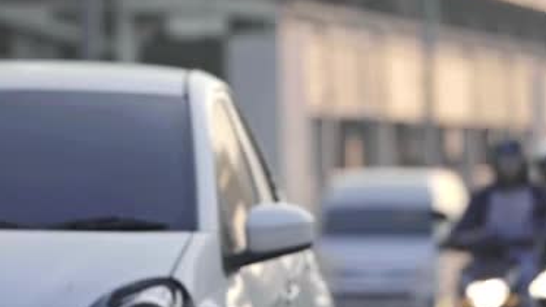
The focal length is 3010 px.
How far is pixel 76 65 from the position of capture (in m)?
9.20

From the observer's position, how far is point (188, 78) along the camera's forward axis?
354 inches

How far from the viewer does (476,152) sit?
7786 cm

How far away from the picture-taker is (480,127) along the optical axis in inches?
3075

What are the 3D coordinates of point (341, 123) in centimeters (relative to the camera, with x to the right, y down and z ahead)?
(145, -63, 6351)

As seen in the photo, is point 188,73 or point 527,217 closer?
point 188,73

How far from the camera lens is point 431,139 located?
59706 mm

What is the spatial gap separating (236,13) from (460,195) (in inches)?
695

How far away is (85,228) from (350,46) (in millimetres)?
56698

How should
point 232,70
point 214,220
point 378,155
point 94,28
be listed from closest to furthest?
point 214,220, point 94,28, point 232,70, point 378,155

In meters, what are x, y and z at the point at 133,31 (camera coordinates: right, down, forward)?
(-2.89, -2.54, 62.61)

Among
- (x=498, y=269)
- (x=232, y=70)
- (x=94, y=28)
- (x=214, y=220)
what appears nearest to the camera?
(x=214, y=220)

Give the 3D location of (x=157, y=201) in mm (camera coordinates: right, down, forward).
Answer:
(-312, 129, 8147)

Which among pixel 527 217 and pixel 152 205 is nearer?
pixel 152 205

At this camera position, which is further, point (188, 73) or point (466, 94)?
point (466, 94)

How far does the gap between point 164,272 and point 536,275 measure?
11333 millimetres

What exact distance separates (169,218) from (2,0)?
5600 centimetres

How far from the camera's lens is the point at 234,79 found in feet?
185

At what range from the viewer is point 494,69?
7922 cm

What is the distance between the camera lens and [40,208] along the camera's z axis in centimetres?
804

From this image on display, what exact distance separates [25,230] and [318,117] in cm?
5293

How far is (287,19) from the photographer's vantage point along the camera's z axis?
6018cm

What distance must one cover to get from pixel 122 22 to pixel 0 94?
53727 mm
